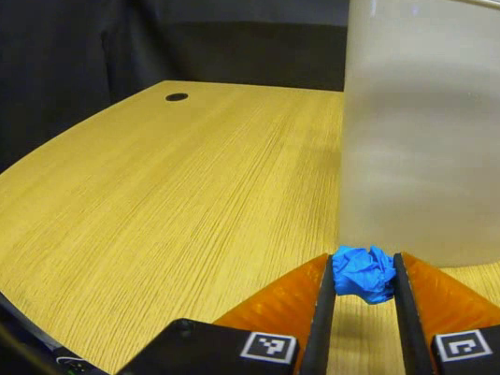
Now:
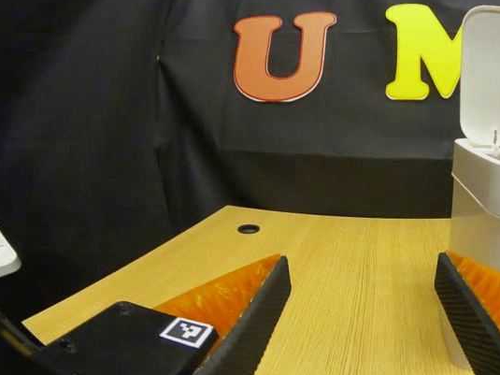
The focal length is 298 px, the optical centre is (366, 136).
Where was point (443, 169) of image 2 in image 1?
hidden
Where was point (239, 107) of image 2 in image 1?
out of view
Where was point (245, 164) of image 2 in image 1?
[183, 40]
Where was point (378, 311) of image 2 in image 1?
[277, 172]
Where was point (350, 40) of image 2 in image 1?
out of view
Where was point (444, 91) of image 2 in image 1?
out of view
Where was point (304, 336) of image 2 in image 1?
[192, 191]
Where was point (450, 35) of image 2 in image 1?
out of view
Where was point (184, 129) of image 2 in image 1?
[129, 13]
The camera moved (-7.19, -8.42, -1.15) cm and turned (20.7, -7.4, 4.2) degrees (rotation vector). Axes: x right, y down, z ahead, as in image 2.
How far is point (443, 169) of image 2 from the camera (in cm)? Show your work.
Same point in image 1: hidden, so can't triangulate
Depth ≈ 73.0 cm
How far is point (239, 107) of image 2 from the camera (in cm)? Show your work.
Same point in image 1: out of view, so can't triangulate
Depth ≈ 76.0 cm
